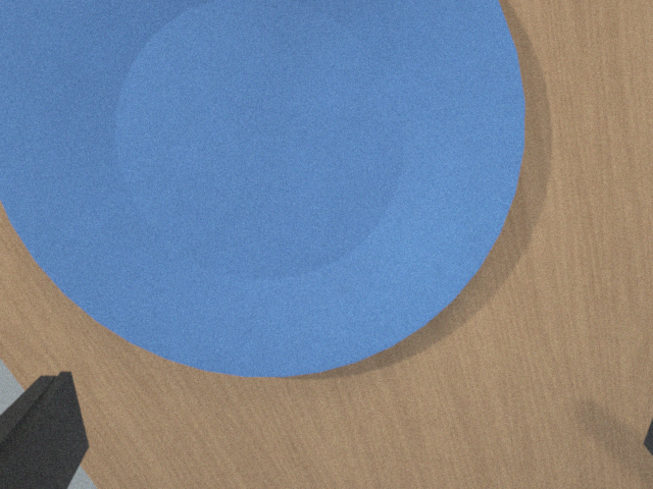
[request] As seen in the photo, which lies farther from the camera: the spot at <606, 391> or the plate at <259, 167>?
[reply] spot at <606, 391>
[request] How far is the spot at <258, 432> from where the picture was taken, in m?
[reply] 0.337
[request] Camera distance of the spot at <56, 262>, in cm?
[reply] 25.8
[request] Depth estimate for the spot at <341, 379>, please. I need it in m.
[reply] 0.319
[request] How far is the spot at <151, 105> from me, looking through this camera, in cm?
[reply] 24.4
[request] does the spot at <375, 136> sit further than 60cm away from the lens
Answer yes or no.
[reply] No.
